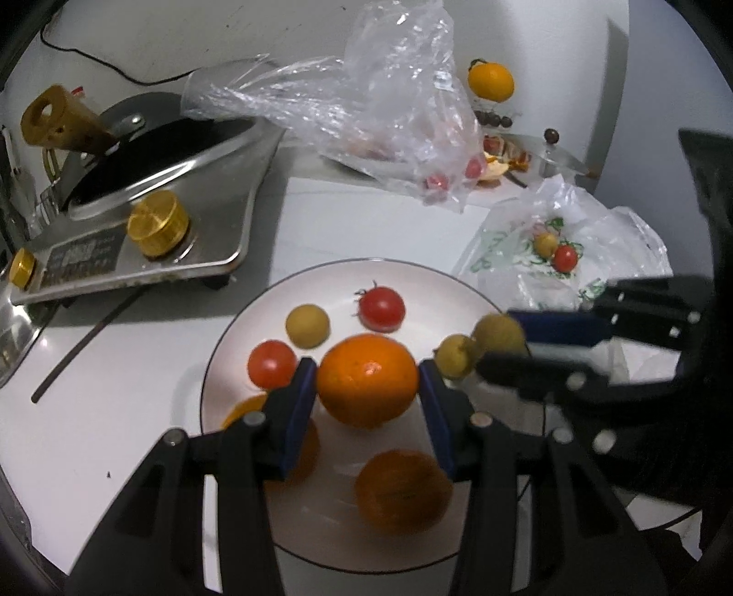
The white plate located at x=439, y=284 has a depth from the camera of 17.8 centimeters.
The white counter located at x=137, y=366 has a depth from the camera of 15.3 centimeters.
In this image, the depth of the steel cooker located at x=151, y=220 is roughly 12.0 centimeters.
